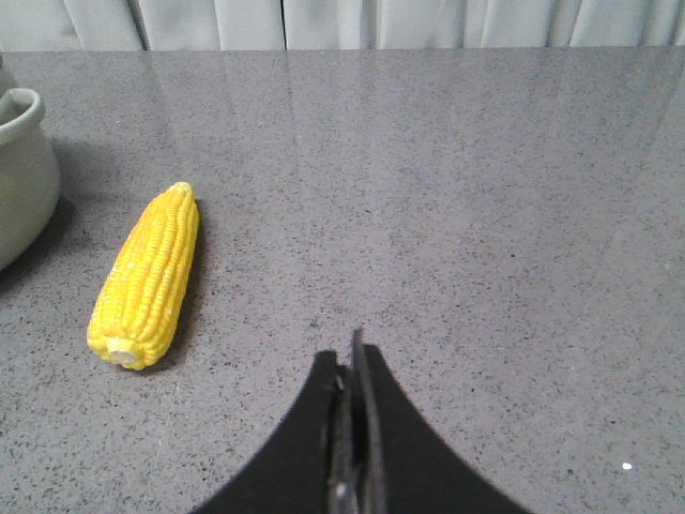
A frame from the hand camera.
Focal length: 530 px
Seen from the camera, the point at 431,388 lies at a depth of 12.9 inches.
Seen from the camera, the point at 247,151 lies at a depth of 21.2 inches.
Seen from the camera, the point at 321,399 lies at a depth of 3.5 inches.
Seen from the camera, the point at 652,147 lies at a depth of 20.7 inches.
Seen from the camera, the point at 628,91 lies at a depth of 24.2 inches.
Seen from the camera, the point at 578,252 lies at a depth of 16.4 inches.
